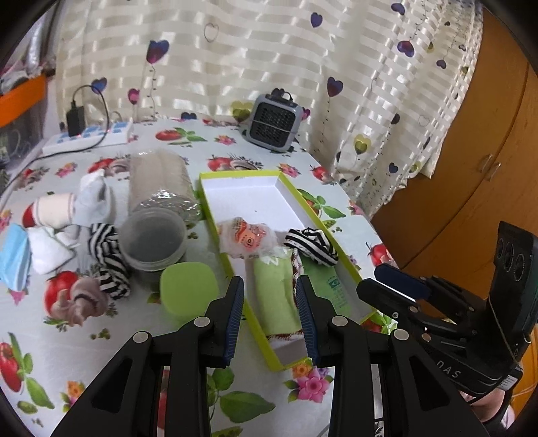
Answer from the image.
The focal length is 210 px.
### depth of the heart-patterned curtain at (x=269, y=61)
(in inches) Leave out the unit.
17

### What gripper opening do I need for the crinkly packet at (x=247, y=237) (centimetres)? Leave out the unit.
4

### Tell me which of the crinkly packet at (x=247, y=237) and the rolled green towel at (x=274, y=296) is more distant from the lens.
crinkly packet

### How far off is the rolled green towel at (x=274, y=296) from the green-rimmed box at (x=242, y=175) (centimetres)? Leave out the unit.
21

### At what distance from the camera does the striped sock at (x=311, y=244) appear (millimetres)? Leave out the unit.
244

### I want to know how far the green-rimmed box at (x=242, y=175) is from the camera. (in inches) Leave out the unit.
13

